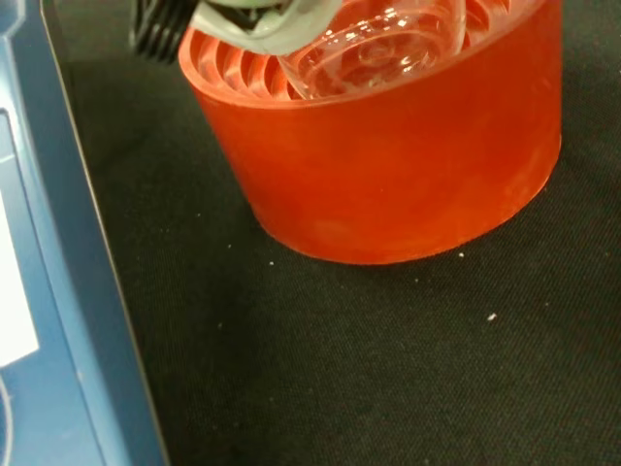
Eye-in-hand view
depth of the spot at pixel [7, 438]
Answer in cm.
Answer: 9.9 cm.
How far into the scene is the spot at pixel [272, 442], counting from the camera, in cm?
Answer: 12.4 cm.
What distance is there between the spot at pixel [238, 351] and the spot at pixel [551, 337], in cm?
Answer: 7.0 cm.
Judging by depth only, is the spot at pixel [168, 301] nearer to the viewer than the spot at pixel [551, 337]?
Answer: No.
